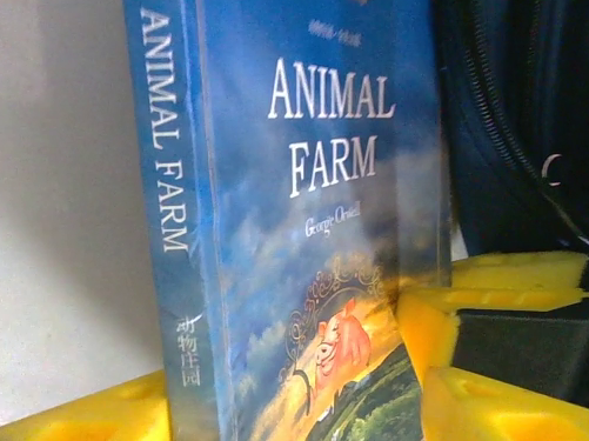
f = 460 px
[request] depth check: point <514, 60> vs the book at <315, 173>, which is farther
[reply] point <514, 60>
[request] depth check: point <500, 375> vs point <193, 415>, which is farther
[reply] point <500, 375>
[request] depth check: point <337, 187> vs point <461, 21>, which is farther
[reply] point <461, 21>
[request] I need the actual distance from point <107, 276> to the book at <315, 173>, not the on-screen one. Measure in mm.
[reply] 66 millimeters
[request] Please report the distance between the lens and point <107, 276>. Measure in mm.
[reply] 131 millimeters
